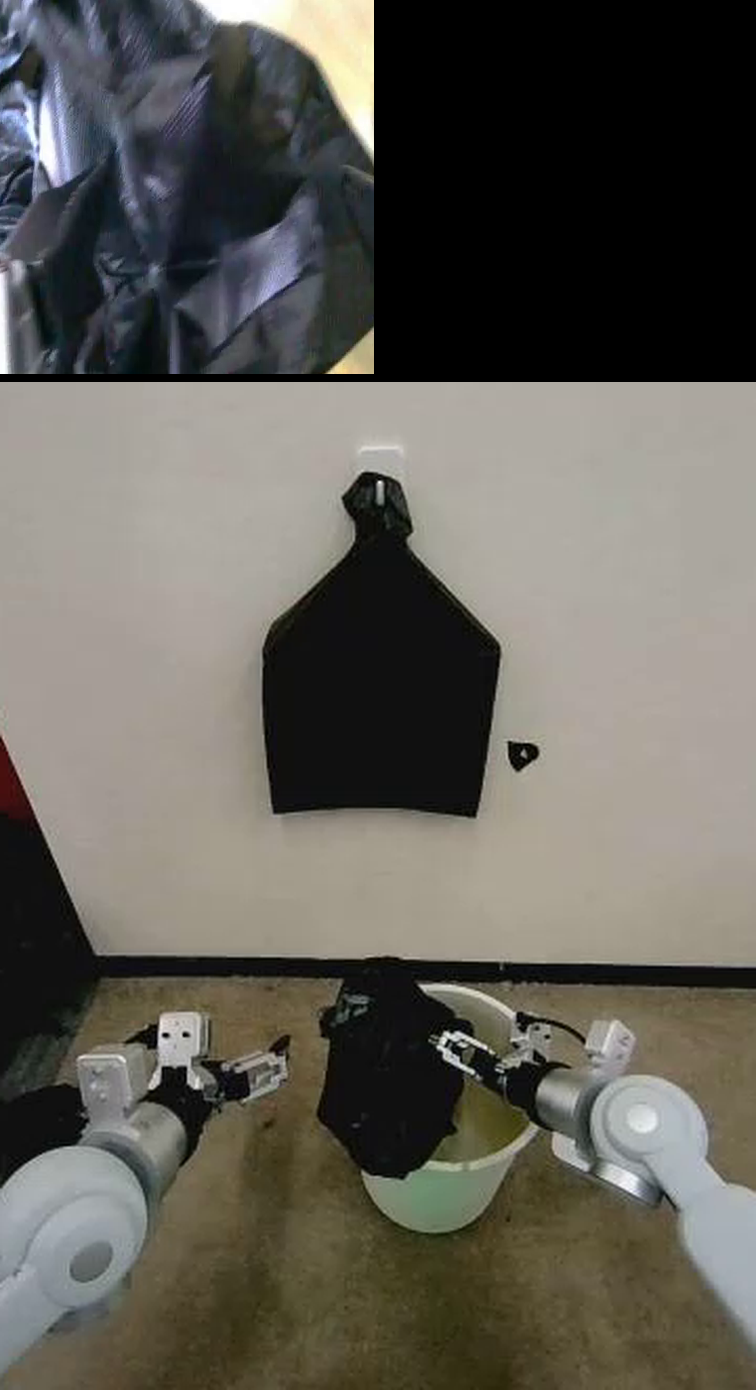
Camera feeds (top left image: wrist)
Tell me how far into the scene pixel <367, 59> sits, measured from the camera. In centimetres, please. Approximately 31.9 centimetres
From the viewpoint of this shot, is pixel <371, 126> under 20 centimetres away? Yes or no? No
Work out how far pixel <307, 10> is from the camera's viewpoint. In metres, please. Approximately 0.366 metres
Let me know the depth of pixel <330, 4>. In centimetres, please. Approximately 35.0 centimetres
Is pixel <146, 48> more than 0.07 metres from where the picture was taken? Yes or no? Yes
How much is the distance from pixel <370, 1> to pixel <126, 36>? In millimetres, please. Approximately 319 millimetres
